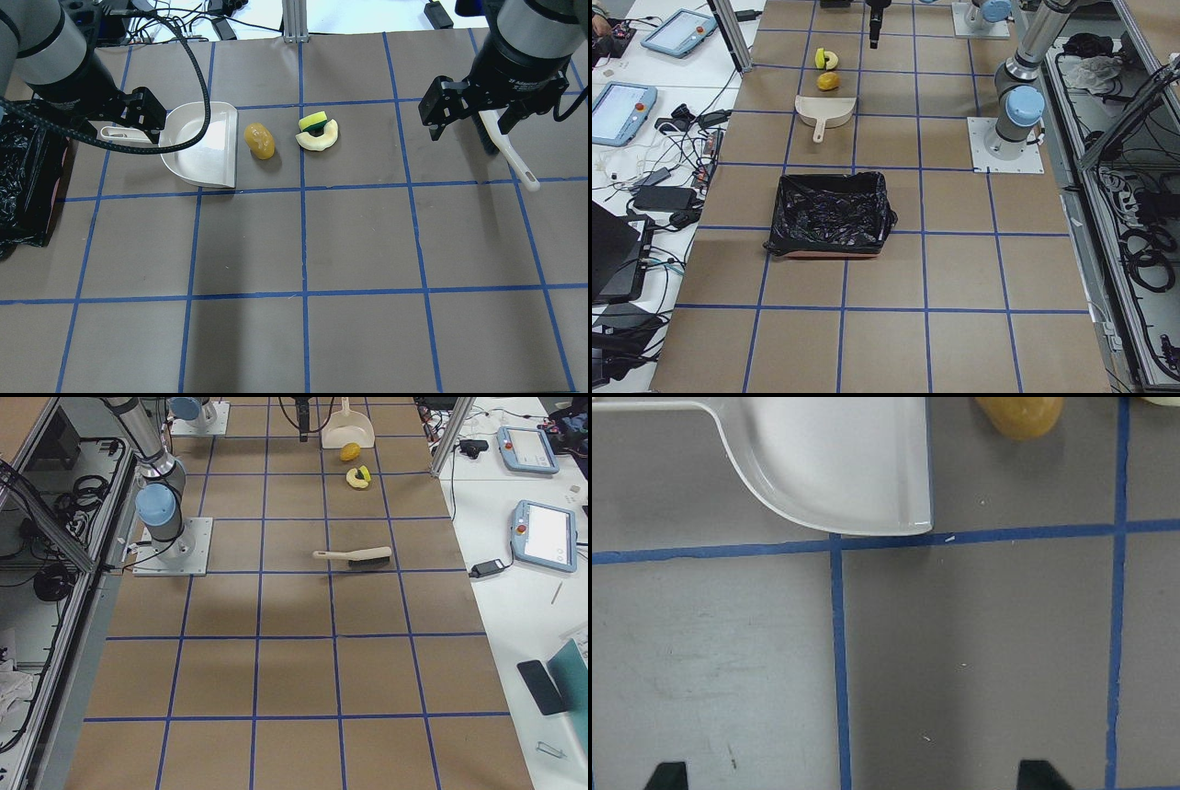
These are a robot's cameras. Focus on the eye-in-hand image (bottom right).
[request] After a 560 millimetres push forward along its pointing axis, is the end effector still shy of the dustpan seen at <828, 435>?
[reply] No.
